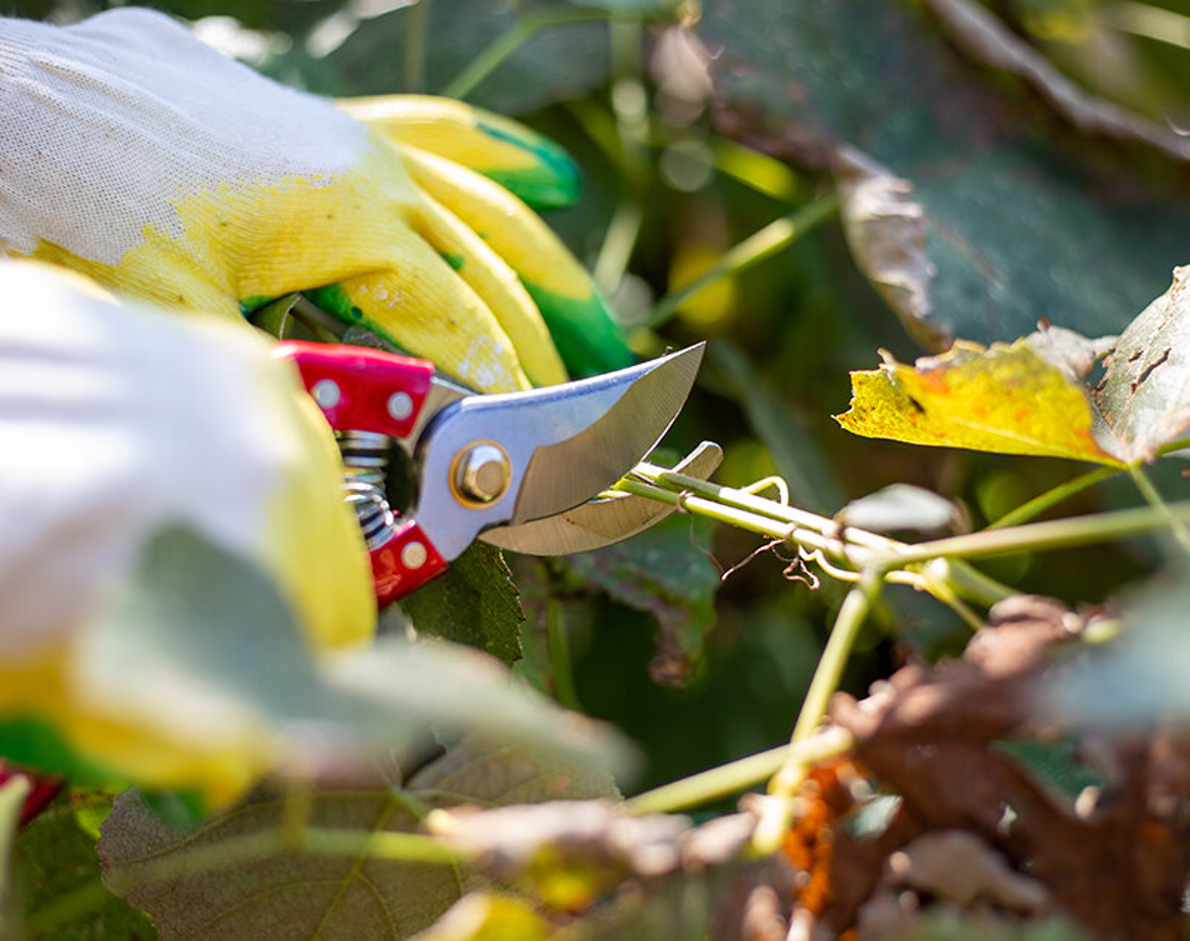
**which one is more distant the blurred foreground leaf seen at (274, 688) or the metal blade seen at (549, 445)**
the metal blade

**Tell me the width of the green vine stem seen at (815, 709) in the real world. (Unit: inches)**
about 0.2 in

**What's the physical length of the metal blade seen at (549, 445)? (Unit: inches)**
about 3.2 in

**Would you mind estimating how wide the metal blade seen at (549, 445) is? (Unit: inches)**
about 1.2 in

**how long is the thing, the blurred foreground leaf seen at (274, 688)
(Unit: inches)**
about 3.9 in

